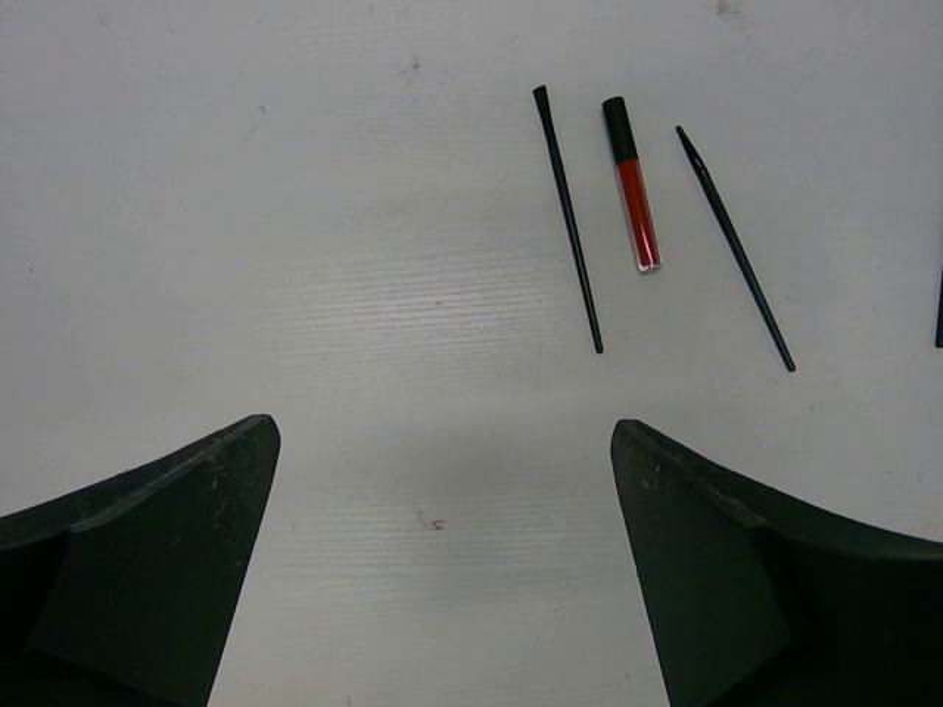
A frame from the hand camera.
The distance from the fingertips to the red tube at (634, 184) is 24.1 centimeters.
Measured against the claw, the black pencil at (734, 248) lies right.
Lining my fingers up with the black brush at (569, 221) takes a sideways move of 6.5 centimeters right.
The black pencil at (734, 248) sits 33.8 centimeters from the camera.
Counting only the direction the gripper points, the black brush at (569, 221) is ahead of the jaw tips by 19.7 centimeters.
